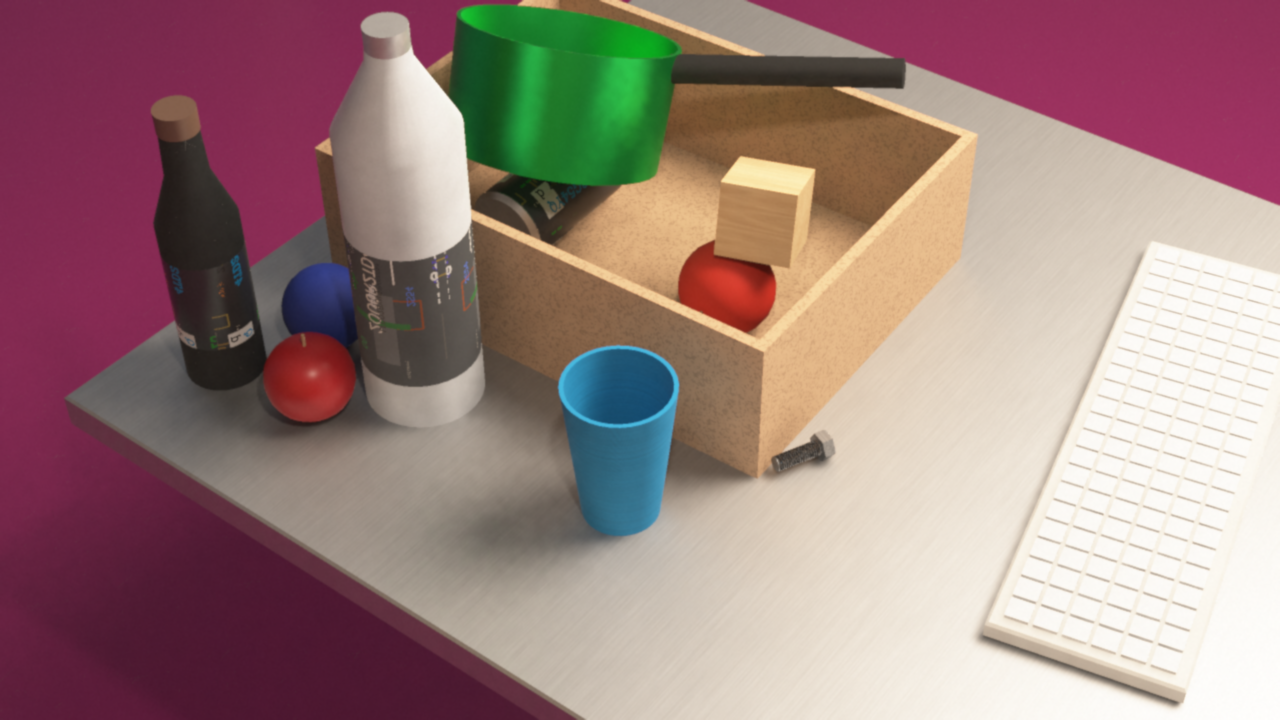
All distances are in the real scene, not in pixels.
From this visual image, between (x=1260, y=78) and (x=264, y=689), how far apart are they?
67.90 inches

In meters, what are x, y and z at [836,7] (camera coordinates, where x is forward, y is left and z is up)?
(2.925, -0.307, 0.551)

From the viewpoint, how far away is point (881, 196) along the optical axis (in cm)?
149.7

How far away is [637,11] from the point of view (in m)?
1.547

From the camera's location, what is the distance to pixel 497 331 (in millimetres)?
1401

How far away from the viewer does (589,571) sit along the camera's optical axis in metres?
1.252

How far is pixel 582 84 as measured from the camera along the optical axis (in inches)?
52.28

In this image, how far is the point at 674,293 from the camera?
1460 millimetres

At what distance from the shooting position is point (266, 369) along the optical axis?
133.5 cm

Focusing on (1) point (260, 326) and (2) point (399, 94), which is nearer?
(2) point (399, 94)

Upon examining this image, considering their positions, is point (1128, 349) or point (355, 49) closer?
point (1128, 349)

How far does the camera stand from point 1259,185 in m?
2.578

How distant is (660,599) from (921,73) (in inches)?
26.14

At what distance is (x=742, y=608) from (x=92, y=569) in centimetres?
108.0

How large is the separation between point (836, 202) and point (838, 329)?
226 millimetres

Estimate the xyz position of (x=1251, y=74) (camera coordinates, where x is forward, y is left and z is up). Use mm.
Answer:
(2780, -908, 424)

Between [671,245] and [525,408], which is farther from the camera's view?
[671,245]

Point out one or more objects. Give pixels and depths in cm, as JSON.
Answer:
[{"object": "ball", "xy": [321, 303], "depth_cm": 137.0}, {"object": "keyboard", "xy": [1151, 477], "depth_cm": 129.4}]
